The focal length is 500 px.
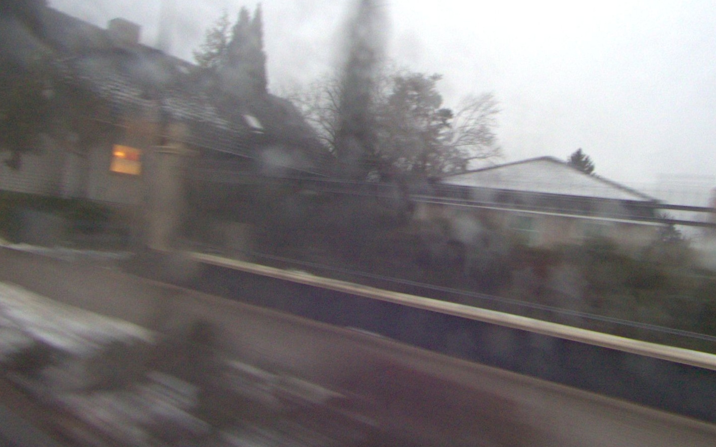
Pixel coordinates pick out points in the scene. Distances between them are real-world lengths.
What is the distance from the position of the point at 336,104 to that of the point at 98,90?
761cm

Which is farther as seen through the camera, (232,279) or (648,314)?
(232,279)

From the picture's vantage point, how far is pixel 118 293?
24.3 ft

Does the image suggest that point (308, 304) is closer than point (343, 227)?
Yes

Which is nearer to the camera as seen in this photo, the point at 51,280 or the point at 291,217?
the point at 51,280

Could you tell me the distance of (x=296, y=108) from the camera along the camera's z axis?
3022 centimetres

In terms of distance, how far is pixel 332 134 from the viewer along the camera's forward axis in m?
8.24

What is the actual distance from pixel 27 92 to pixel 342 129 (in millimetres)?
8313

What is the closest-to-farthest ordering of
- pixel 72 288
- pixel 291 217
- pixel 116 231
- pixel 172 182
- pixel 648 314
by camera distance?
pixel 648 314 → pixel 72 288 → pixel 172 182 → pixel 291 217 → pixel 116 231

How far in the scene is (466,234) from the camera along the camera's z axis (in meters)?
7.93

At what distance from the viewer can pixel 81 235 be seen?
12.1 meters

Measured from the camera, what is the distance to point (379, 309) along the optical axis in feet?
20.4

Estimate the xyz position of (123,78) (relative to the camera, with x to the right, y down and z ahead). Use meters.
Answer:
(-9.16, -5.51, 20.74)

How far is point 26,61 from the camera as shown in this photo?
14.6 metres

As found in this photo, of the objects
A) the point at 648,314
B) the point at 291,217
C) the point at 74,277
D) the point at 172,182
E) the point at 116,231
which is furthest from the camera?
the point at 116,231

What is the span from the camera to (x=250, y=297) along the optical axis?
751 cm

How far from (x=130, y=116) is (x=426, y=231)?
14.5 metres

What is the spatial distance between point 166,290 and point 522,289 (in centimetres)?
551

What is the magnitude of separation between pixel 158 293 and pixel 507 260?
5270mm

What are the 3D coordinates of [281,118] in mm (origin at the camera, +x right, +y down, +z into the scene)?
(-4127, -5575, 27999)

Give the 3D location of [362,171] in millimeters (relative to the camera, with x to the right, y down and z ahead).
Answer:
(90, -798, 8003)

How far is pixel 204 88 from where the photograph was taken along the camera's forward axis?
24504 mm

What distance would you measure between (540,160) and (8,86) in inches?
706
